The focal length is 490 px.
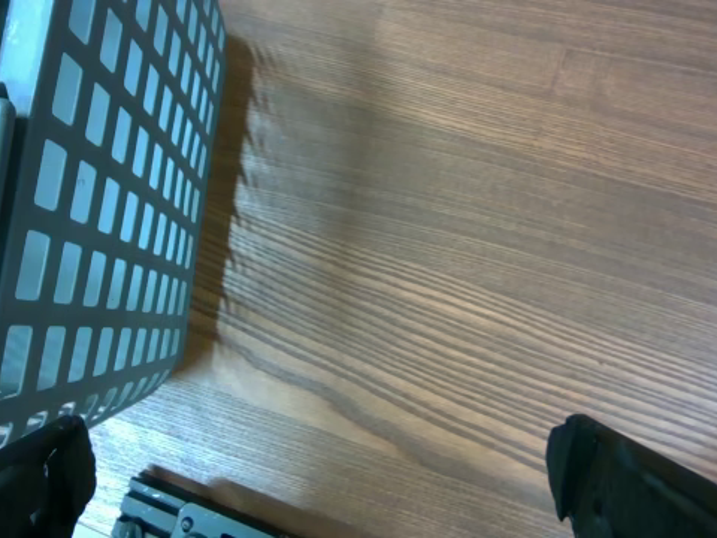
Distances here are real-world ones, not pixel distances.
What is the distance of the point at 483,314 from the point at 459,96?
0.626 feet

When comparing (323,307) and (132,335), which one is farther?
(323,307)

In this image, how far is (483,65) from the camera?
0.434 meters

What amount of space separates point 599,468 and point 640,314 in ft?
1.172

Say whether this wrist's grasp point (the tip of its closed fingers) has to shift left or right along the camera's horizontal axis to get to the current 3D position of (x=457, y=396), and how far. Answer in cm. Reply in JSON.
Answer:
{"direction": "right", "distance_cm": 8.6}

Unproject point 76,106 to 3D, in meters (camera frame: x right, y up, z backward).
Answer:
(-0.115, 0.066, -0.190)

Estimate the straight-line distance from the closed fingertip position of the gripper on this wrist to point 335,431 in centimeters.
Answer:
31.3

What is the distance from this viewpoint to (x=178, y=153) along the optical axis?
31.6cm

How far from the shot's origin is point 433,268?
1.339 ft

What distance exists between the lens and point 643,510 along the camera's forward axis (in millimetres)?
75

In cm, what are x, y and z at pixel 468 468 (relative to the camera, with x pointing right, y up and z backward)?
(8.5, -15.6, -38.3)

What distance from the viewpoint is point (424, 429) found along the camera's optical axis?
0.389m

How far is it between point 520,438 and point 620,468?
0.332 meters

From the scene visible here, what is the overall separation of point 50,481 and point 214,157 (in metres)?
0.388

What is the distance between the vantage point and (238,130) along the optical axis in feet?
1.432

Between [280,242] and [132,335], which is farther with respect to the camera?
[280,242]

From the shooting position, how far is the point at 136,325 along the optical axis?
11.23 inches

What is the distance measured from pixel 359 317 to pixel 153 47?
246mm

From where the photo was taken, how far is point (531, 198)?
1.354ft

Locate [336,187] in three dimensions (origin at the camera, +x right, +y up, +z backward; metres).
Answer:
(-0.019, 0.071, -0.423)

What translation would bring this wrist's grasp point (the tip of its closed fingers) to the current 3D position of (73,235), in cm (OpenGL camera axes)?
(-11.6, 4.8, -10.6)

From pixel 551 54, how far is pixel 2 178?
16.89 inches

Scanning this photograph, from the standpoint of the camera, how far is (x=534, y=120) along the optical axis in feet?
1.388

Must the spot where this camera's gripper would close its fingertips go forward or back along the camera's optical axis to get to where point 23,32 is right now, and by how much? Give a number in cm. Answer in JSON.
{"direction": "forward", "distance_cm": 6.7}

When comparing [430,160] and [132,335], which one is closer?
[132,335]
